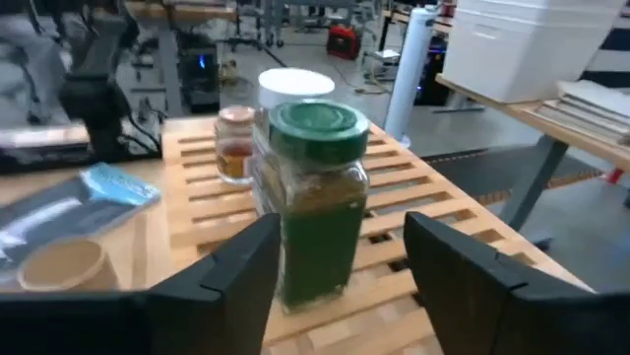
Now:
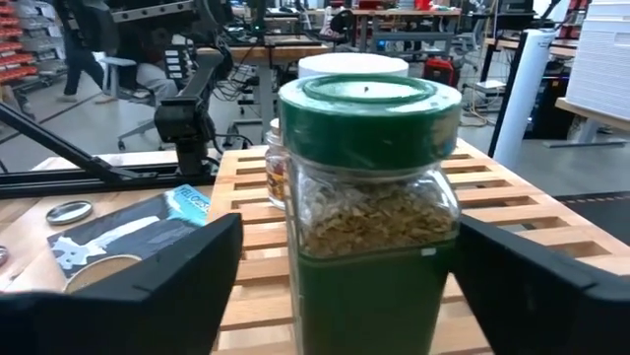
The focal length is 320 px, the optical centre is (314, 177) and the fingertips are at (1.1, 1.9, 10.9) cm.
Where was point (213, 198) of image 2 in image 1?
[164, 180]
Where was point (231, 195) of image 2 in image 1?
[183, 176]
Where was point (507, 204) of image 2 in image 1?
[395, 169]
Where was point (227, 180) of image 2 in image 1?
[175, 162]
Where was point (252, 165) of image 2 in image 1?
[194, 146]
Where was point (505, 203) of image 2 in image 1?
[394, 168]
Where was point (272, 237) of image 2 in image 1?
[235, 205]
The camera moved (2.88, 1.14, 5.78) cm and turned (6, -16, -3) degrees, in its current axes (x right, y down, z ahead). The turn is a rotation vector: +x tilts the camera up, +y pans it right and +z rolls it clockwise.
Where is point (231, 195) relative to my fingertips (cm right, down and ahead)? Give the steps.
Match in image 1: (183, 176)
Lens distortion: small
Corrected for the turn = (183, 176) rotated by (-6, 16, 3) degrees = (278, 205)
Disparity in x = 278 − 231 = 47 px
Pixels from centre = 278 − 314 = -36 px
Depth = (focal length × move right − pixels from centre × move ahead) / disparity = (320 × 2.88 − (-36) × 5.78) / 47 = (921.6 − (-208.08)) / 47 = 1129.68 / 47 = 24.0 cm
Right of the camera = (x − centre x) × depth / focal length = (231 − 314) × 24.0 / 320 = -6.2 cm
Down from the camera = (y − centre y) × depth / focal length = (195 − 177) × 24.0 / 320 = 1.4 cm
Offset = (right, down, depth) − fingertips = (-6.2, 1.4, 24.0) − (1.1, 1.9, 10.9) = (-7.3, -0.5, 13.1) cm
Between the fingers? no
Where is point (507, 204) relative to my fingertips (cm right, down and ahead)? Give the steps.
Match in image 1: (395, 169)
Lens distortion: small
Corrected for the turn = (395, 169) rotated by (-6, 16, 3) degrees = (500, 211)
Disparity in x = 500 − 507 = -7 px, too small to triangulate
Depth by eye ≈ 23.2 cm
Right of the camera ≈ 14.2 cm
Down from the camera ≈ 2.0 cm
Offset = (right, down, depth) − fingertips = (14.2, 2.0, 23.2) − (1.1, 1.9, 10.9) = (13.1, 0.1, 12.3) cm
Between the fingers? no
